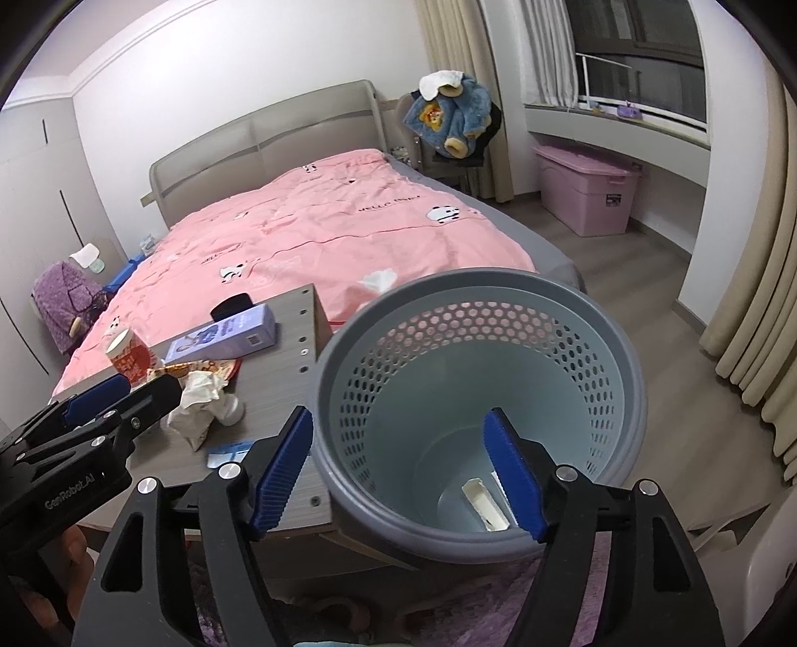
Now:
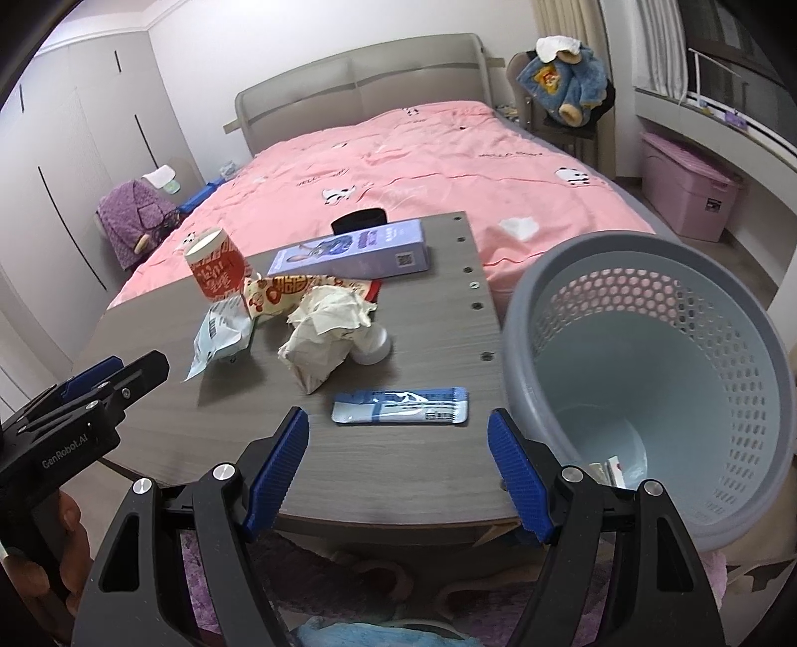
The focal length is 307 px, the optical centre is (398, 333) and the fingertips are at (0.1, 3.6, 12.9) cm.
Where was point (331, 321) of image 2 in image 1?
[191, 398]
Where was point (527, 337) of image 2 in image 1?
[321, 392]
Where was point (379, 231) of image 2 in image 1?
[236, 319]
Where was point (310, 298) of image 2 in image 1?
[184, 382]
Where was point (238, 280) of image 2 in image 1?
[145, 369]
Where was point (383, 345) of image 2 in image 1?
[236, 410]
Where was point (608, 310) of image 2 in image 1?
[457, 342]
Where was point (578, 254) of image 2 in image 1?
[394, 304]
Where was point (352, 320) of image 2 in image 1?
[206, 396]
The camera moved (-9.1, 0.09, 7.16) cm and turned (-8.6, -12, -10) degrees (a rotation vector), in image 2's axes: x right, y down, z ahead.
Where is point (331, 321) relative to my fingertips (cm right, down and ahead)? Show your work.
Match in image 1: (191, 398)
Lens distortion: too large to triangulate
Depth by eye ≈ 17.6 cm
Right of the camera = (x - centre x) × depth / focal length = (331 - 398) × 17.6 / 307 = -3.8 cm
Down from the camera = (y - centre y) × depth / focal length = (321 - 333) × 17.6 / 307 = -0.7 cm
Offset = (right, down, depth) - fingertips = (-3.8, -0.7, 17.6) - (0.1, 3.6, 12.9) = (-3.9, -4.3, 4.7) cm
Is that point where the fingertips would close? no
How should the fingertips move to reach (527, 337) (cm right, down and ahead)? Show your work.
Match in image 1: (321, 392)
Lens distortion: too large to triangulate
Depth by eye ≈ 16.8 cm
Right of the camera ≈ 7.5 cm
Down from the camera ≈ 0.3 cm
Offset = (right, down, depth) - fingertips = (7.5, 0.3, 16.8) - (0.1, 3.6, 12.9) = (7.4, -3.3, 3.9) cm
Is that point where the fingertips would close? no
